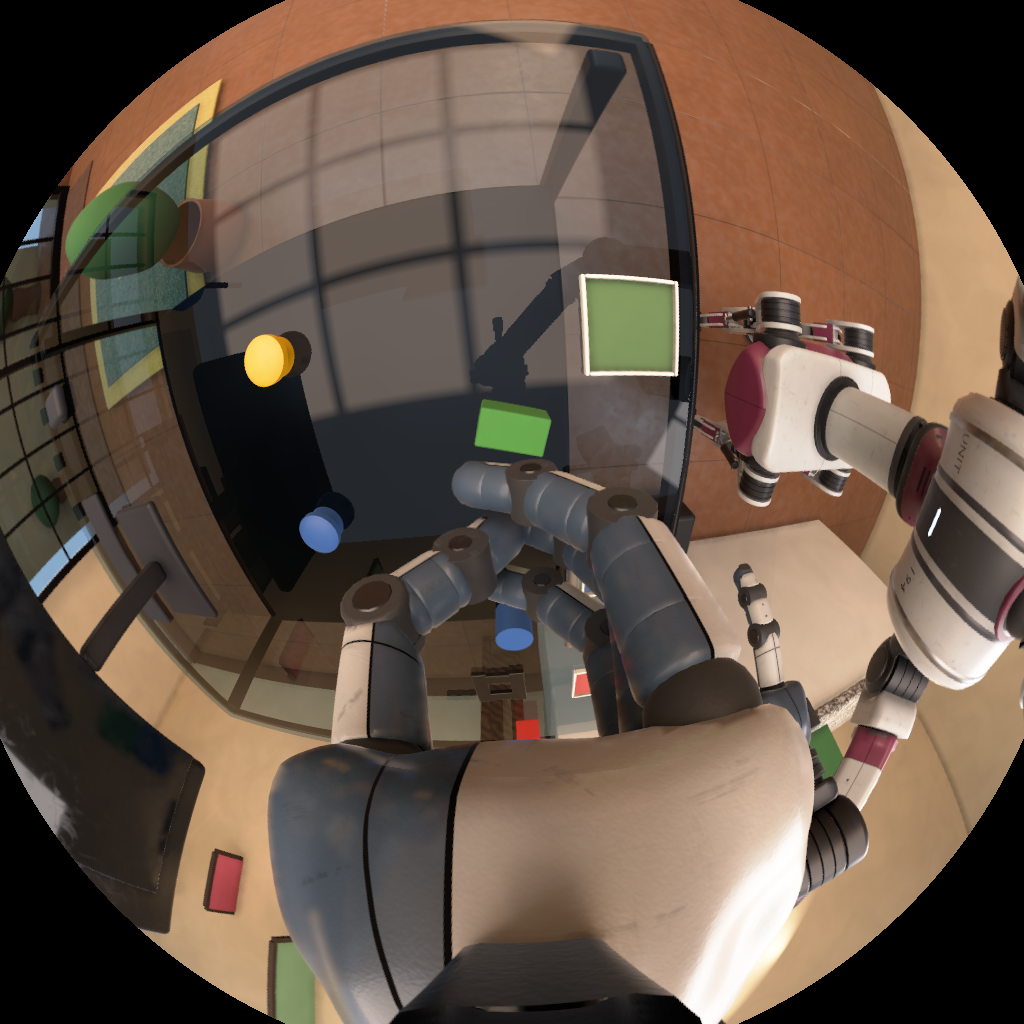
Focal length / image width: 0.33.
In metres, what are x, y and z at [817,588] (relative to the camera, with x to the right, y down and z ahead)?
(1.227, 0.307, 0.937)

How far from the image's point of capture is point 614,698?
80mm

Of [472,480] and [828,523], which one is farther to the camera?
[828,523]

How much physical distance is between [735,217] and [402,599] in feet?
4.611

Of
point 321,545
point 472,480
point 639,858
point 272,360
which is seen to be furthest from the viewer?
point 321,545

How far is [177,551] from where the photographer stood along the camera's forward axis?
0.376 meters

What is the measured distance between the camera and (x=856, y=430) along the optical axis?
1.235 feet

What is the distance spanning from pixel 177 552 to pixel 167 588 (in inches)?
5.58

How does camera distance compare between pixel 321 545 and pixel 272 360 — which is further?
pixel 321 545

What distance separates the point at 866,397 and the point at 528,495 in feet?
2.478

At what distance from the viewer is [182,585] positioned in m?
0.402

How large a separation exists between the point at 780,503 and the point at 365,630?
1.753m

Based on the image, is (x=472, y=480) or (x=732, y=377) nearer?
(x=472, y=480)

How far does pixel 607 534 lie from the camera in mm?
71

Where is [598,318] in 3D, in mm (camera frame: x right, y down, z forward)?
(78, -174, 263)

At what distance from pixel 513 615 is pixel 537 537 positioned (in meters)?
0.317

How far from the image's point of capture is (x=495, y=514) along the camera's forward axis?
124mm

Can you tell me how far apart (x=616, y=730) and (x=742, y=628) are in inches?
45.03

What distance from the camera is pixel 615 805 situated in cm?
2.2

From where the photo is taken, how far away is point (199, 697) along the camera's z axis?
4.721ft

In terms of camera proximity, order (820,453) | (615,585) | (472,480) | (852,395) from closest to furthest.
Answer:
(615,585), (472,480), (852,395), (820,453)

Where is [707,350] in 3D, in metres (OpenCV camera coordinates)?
(0.658, -0.543, 0.913)

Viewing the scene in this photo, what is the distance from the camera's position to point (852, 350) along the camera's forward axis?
45.7cm
